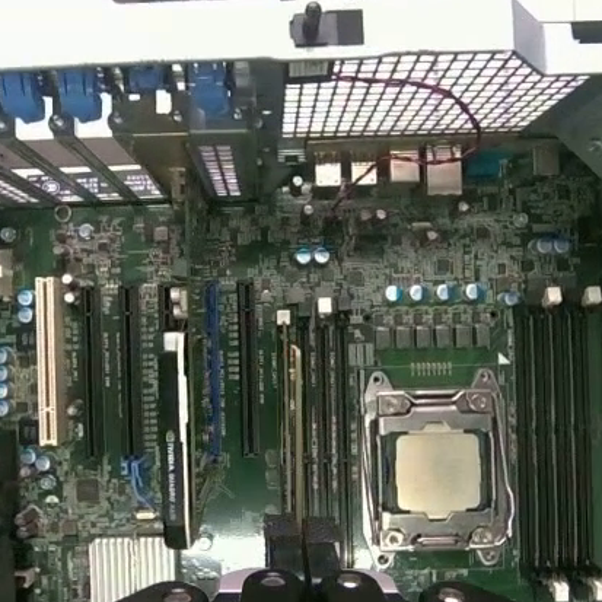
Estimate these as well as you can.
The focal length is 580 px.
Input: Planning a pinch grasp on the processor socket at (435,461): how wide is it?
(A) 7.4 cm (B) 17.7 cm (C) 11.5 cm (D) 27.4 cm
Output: A
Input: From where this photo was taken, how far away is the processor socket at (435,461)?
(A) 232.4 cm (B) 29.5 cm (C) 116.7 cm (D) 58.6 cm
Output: B
